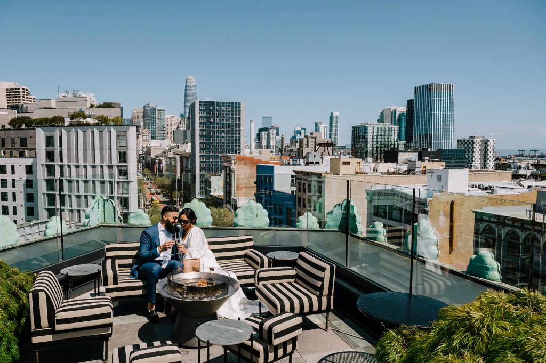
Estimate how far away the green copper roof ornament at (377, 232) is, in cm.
507.0
